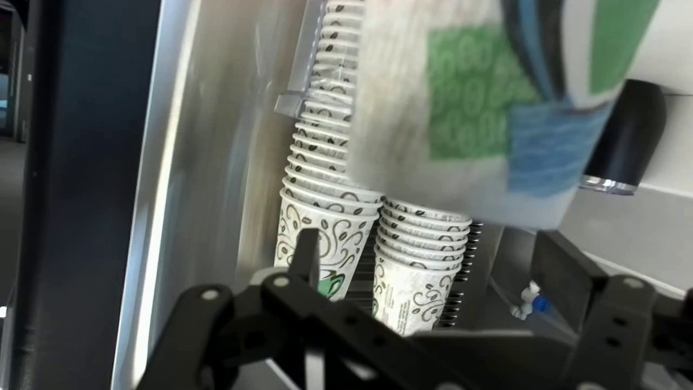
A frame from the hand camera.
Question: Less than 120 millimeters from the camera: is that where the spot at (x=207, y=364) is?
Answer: yes

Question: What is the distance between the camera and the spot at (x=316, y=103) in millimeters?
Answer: 300 millimeters

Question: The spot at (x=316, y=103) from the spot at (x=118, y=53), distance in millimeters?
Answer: 164 millimeters

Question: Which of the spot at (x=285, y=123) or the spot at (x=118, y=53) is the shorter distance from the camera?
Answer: the spot at (x=118, y=53)

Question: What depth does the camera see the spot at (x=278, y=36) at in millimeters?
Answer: 372 millimeters

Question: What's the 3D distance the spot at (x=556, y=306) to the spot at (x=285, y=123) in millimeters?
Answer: 318 millimeters

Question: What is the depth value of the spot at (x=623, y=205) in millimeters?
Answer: 483 millimeters

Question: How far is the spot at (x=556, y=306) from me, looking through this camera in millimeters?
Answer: 141 millimeters

